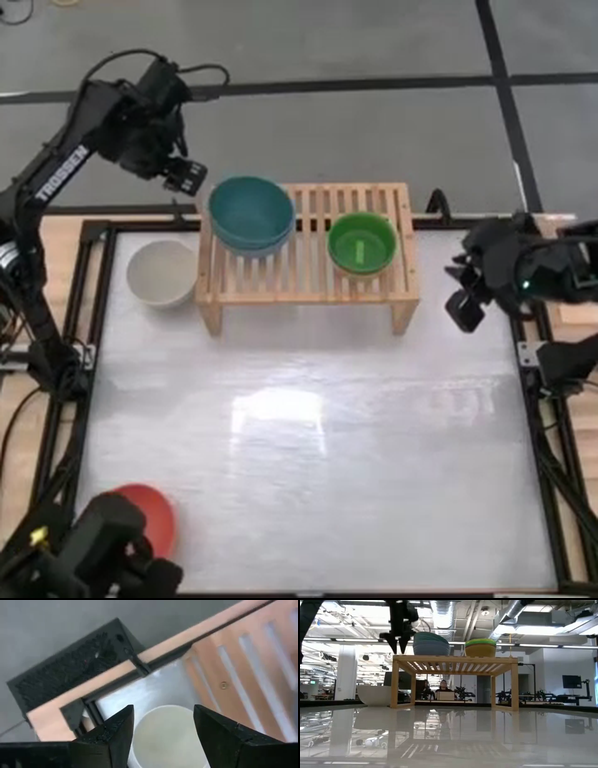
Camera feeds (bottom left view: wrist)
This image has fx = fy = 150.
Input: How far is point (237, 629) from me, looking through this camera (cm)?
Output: 16.1 cm.
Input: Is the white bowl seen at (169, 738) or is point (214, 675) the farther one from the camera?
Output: The white bowl seen at (169, 738).
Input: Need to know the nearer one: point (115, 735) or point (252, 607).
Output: Point (115, 735).
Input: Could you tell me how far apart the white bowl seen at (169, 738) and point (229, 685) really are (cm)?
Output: 22.5 cm.
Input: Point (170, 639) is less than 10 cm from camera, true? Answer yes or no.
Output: No.
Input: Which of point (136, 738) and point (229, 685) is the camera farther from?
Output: Point (136, 738).
